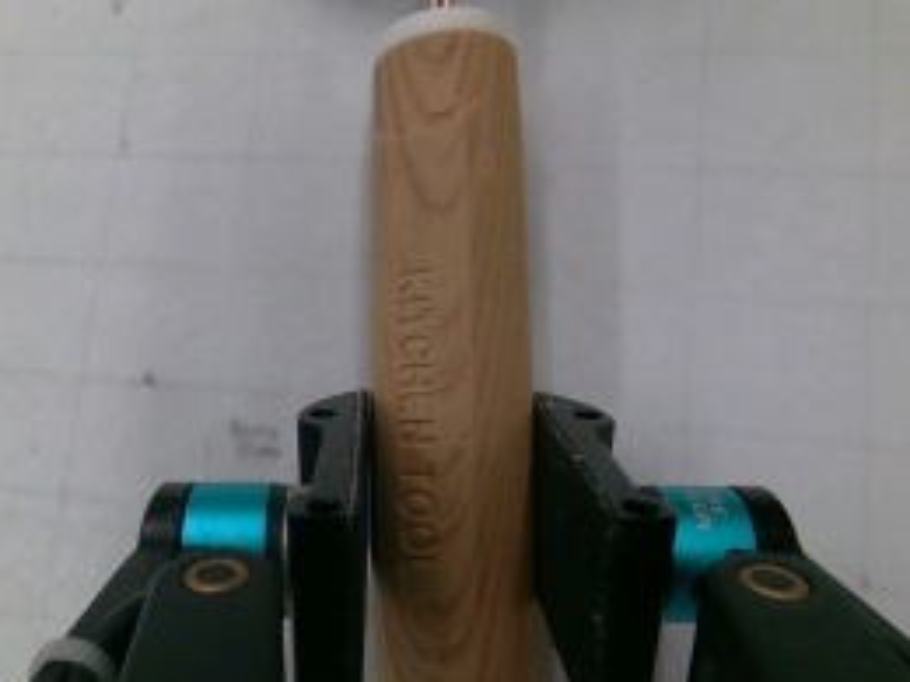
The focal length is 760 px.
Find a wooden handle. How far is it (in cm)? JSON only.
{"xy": [453, 393], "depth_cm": 8.6}
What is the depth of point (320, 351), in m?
0.121
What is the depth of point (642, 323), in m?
0.114
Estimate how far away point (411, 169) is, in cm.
9.0
